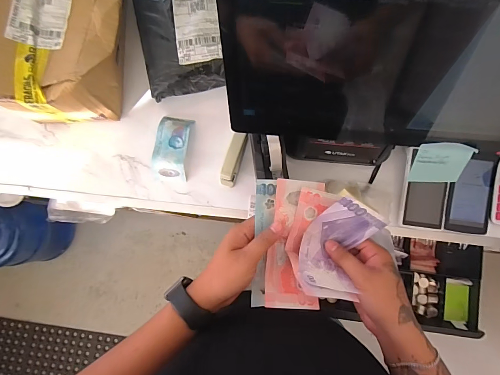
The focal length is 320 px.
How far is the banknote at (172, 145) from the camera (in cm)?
64.4
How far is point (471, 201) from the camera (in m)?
0.594
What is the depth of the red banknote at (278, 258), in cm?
38.6
